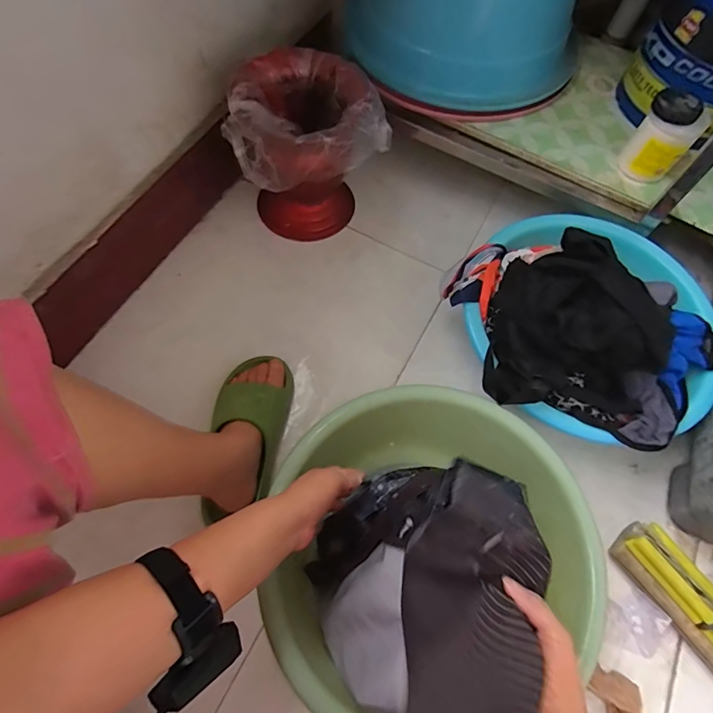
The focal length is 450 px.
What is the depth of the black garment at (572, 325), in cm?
58.5
